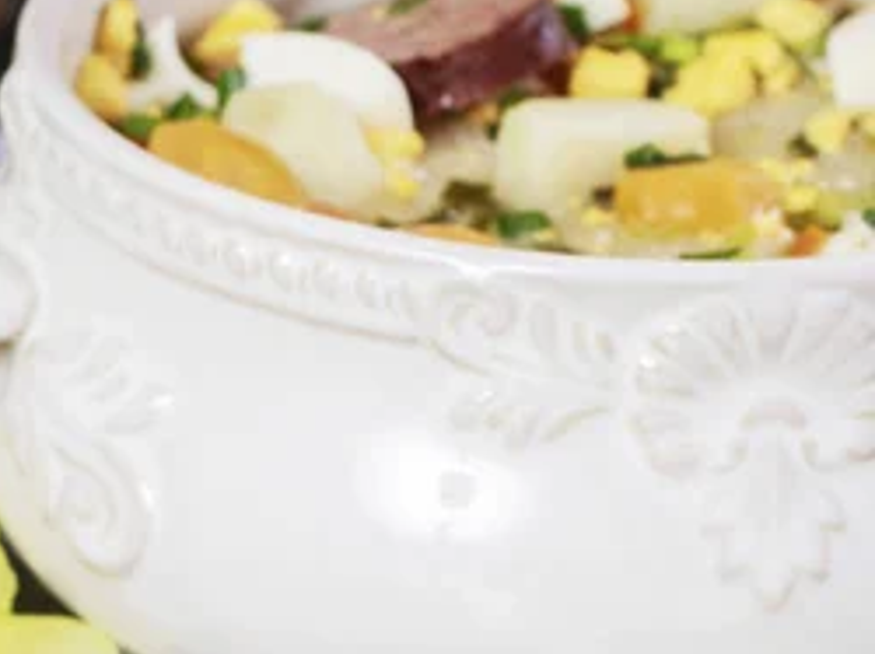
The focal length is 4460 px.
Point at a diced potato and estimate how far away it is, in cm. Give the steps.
Pixel: (586, 145)
Edge pixels: (498, 166), (705, 120)
Apparent span = √((705 − 498)² + (166 − 120)²) = 212 px
Physical span ≈ 3.5 cm
Depth = focal length × physical span ÷ apparent span = 4460 × 3.5 ÷ 212 = 73.6 cm
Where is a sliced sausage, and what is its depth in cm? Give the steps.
Pixel: (463, 40)
Edge pixels: (327, 29), (572, 40)
Apparent span = √((572 − 327)² + (40 − 29)²) = 245 px
Physical span ≈ 4.2 cm
Depth = focal length × physical span ÷ apparent span = 4460 × 4.2 ÷ 245 = 76.5 cm
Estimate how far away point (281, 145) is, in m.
0.730
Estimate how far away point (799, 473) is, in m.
0.662
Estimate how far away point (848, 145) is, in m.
0.741
